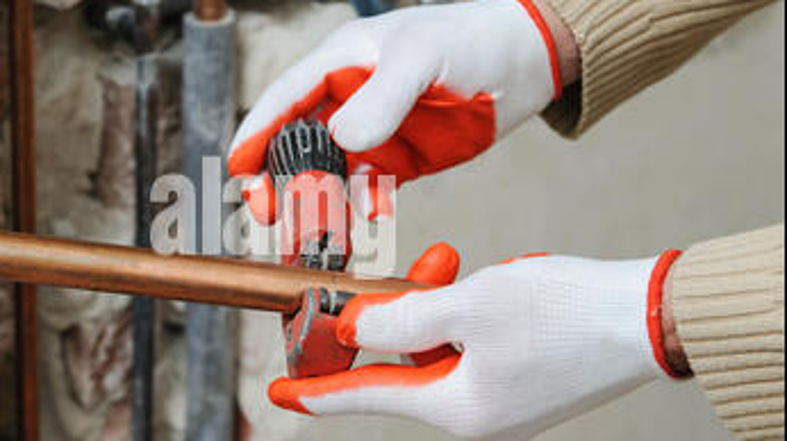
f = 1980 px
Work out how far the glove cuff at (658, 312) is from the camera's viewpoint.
93.9 cm

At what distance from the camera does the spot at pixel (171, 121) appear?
125.2 cm

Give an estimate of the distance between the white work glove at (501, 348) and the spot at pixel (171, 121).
36.3 cm

